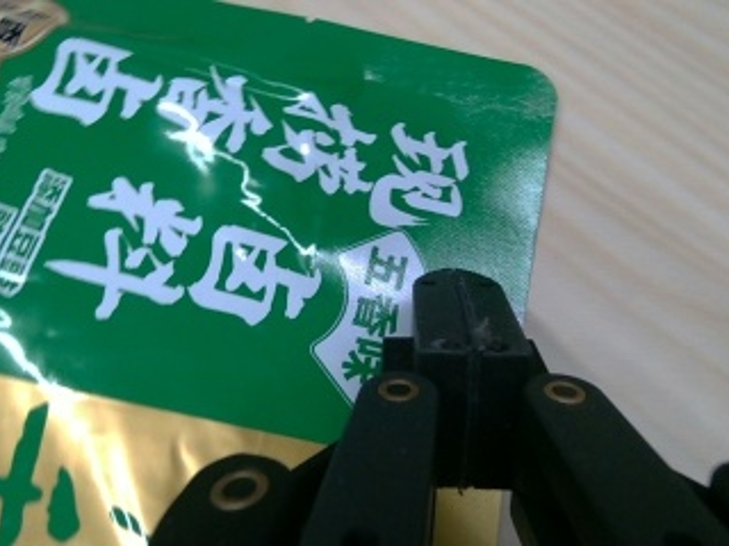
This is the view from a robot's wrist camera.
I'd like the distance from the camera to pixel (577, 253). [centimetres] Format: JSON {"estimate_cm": 13.5}
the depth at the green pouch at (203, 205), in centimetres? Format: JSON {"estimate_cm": 13.8}
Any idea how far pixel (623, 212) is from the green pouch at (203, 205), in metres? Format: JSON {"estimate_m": 0.119}
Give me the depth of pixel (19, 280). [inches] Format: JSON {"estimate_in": 5.2}
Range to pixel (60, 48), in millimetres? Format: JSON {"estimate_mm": 151}
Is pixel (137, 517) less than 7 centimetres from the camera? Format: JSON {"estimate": false}
